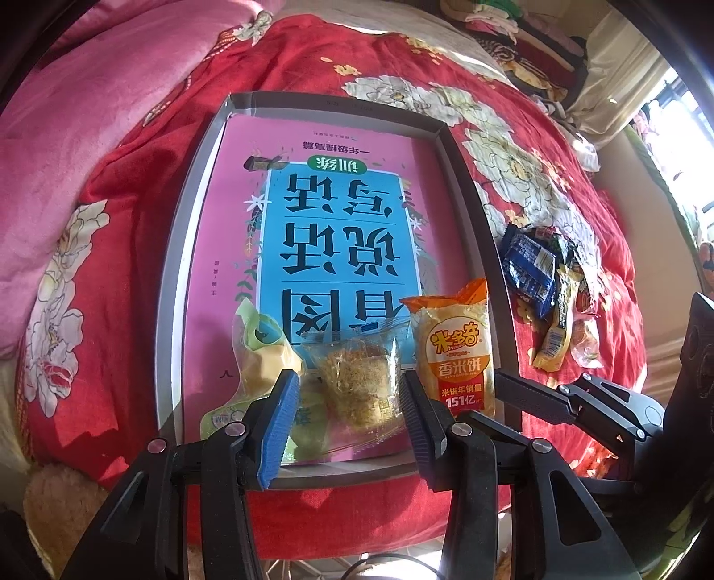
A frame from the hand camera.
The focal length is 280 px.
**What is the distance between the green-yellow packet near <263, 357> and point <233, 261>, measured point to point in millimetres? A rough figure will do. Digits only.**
77

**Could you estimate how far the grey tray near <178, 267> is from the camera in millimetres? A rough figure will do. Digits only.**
147

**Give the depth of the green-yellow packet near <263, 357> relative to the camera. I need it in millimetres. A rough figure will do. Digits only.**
131

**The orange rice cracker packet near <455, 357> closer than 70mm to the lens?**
No

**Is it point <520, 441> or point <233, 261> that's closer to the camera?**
point <520, 441>

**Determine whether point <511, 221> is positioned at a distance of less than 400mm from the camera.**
Yes

